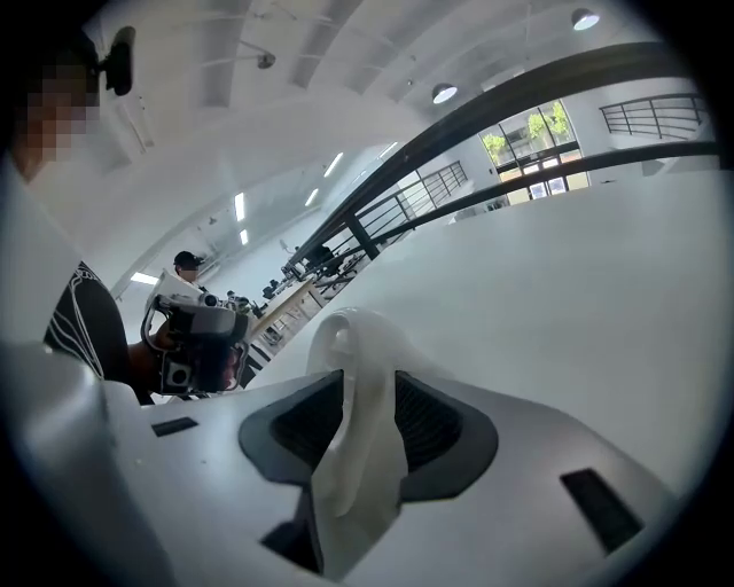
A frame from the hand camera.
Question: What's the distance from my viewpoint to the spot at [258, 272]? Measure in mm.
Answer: 5465 mm

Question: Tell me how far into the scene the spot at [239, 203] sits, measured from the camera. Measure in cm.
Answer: 337.7 cm

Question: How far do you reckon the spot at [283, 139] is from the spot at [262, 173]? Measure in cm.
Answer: 77.1 cm

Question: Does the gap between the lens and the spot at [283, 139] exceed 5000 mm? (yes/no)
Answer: no

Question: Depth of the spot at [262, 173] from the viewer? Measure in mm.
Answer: 2112 mm

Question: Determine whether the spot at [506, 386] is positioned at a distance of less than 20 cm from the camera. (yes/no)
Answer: yes

